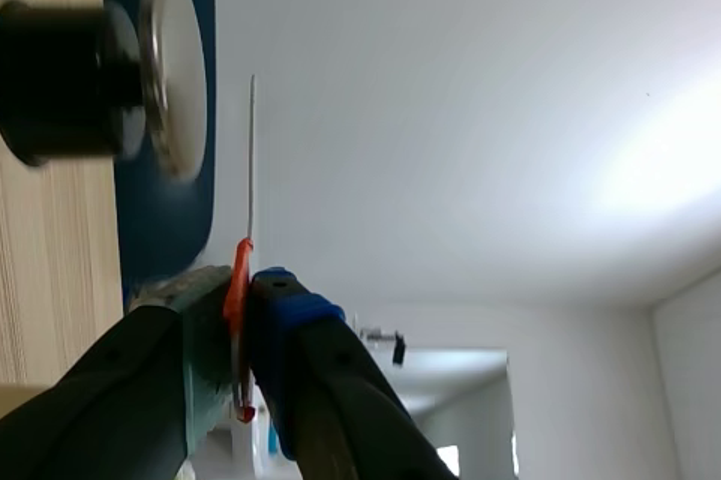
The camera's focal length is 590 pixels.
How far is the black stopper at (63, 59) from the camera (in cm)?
13.2
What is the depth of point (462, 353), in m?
2.62
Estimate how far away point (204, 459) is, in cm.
233.0
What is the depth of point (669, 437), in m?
2.44
